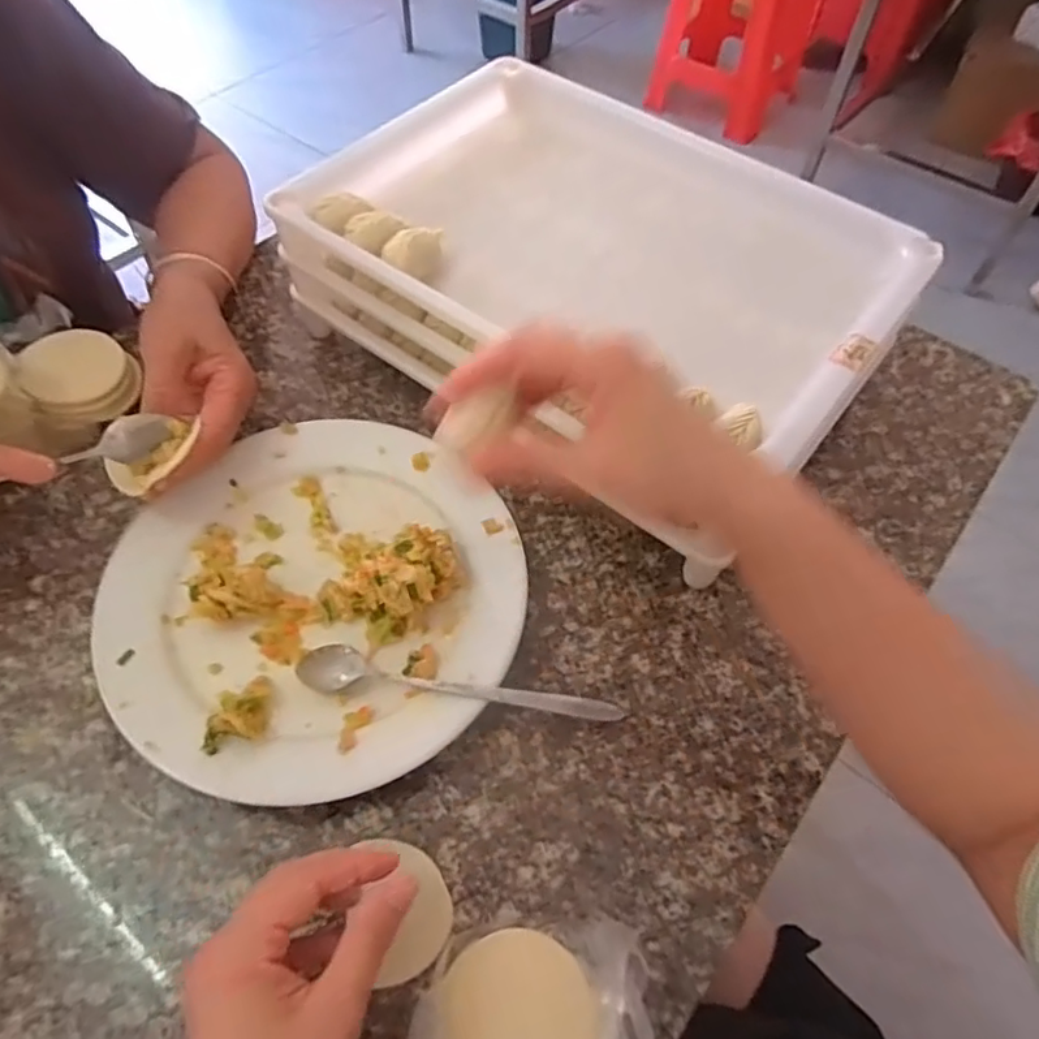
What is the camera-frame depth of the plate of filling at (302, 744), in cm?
44.7
